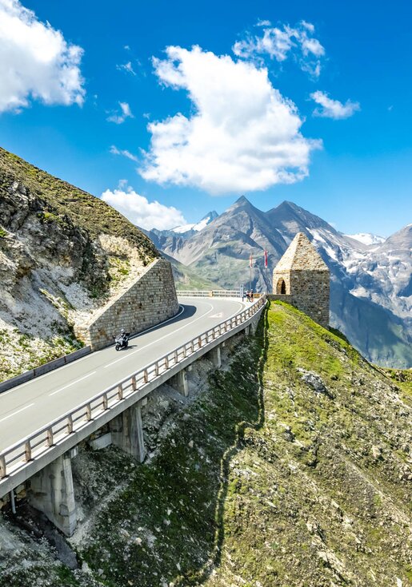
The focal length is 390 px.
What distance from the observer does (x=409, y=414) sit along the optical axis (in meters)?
34.7

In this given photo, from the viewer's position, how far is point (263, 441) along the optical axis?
23312mm

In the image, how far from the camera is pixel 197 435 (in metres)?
20.5

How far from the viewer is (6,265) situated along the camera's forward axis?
2402 cm

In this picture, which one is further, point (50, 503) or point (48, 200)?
point (48, 200)

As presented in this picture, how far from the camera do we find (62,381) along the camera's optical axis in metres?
20.1

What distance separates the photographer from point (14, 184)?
29.8 m

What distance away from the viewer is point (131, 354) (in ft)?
82.4

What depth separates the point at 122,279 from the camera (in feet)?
113

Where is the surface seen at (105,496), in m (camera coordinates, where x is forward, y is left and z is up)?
(14.52, 3.80, -7.65)

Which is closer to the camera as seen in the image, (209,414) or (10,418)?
(10,418)

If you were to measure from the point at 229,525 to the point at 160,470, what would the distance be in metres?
3.78

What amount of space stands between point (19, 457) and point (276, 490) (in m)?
13.2

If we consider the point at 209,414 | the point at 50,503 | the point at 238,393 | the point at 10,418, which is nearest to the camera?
the point at 50,503

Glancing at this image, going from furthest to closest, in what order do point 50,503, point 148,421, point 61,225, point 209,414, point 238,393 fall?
1. point 61,225
2. point 238,393
3. point 209,414
4. point 148,421
5. point 50,503

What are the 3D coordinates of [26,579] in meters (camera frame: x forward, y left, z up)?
(10.34, 4.80, -7.68)

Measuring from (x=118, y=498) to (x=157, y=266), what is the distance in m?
24.2

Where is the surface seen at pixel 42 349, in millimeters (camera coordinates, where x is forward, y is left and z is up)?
(23047, 9802, -3347)

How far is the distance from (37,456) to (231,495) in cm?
1019

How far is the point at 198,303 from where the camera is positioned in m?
54.7

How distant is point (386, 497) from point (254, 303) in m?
20.2

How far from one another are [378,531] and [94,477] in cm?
1636

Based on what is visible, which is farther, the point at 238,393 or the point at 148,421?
the point at 238,393
